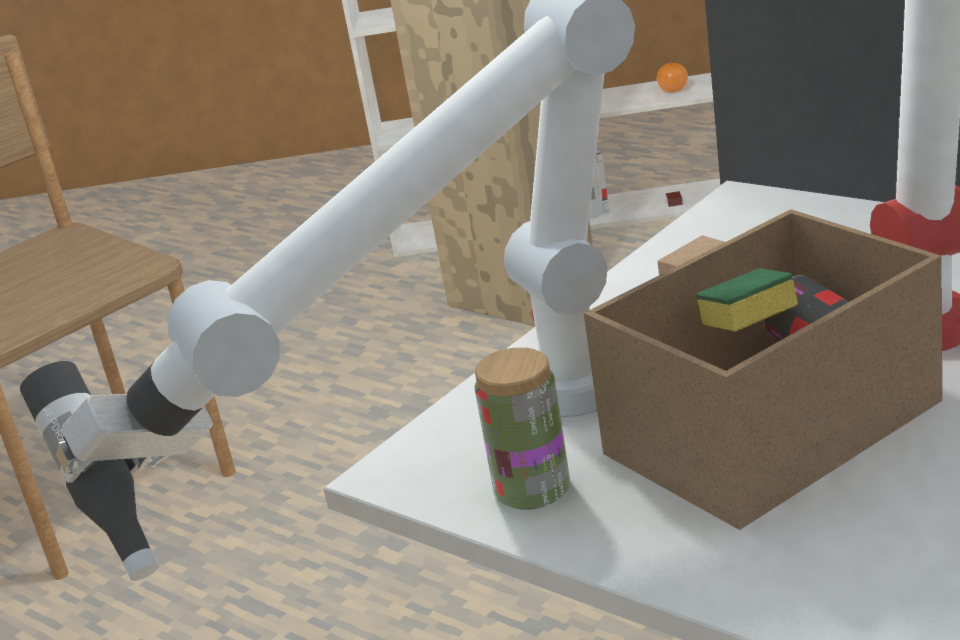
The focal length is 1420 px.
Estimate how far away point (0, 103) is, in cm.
268.0
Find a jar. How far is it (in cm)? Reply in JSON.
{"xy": [522, 428], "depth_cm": 137.9}
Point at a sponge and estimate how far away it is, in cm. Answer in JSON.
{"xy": [747, 299], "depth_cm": 143.0}
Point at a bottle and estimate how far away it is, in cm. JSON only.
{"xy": [100, 480], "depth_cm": 135.6}
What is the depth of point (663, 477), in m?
1.421
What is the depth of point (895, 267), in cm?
145.7
